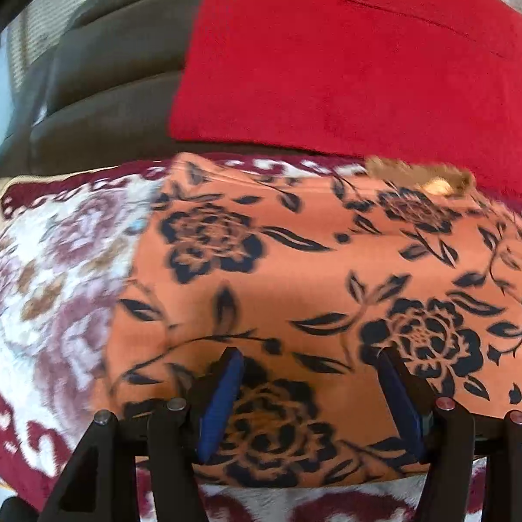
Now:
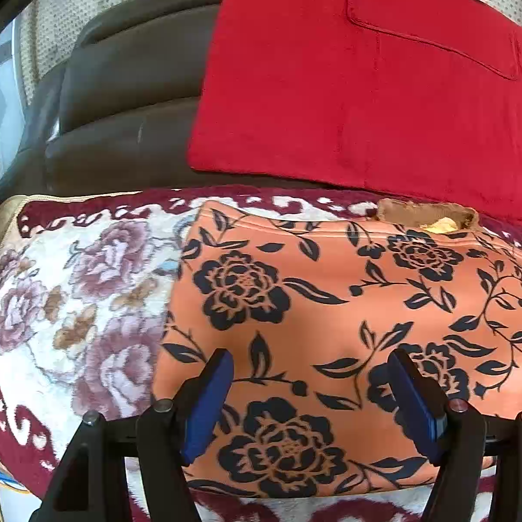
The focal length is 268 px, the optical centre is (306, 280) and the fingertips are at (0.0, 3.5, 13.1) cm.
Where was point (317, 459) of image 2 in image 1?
[298, 438]
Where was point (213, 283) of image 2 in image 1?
[178, 233]
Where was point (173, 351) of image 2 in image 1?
[129, 309]
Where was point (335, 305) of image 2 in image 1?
[318, 253]
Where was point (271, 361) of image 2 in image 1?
[240, 316]
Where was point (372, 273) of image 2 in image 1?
[361, 224]
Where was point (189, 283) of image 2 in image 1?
[153, 234]
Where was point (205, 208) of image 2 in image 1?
[179, 160]
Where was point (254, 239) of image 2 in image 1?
[230, 192]
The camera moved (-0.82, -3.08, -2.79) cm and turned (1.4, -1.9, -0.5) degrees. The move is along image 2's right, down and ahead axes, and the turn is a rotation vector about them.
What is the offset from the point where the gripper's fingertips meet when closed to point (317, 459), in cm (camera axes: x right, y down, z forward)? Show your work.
Match in image 1: (298, 438)
Lens distortion: too large to triangulate
Depth by eye: about 13.9 cm
Right of the camera: about 0.6 cm
Down from the camera: about 11.0 cm
Offset = (right, down, depth) - fingertips = (0.6, 11.0, 13.9) - (0.0, 3.5, 13.1) = (0.6, 7.5, 0.8) cm
Between the fingers? no
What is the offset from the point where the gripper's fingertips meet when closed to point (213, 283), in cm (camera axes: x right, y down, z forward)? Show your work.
Match in image 1: (178, 233)
Lens distortion: too large to triangulate
Depth by eye: about 19.9 cm
Right of the camera: about -7.2 cm
Down from the camera: about 0.2 cm
Offset = (right, down, depth) - fingertips = (-7.2, 0.2, 19.9) - (0.0, 3.5, 13.1) = (-7.2, -3.3, 6.8) cm
Between the fingers? no
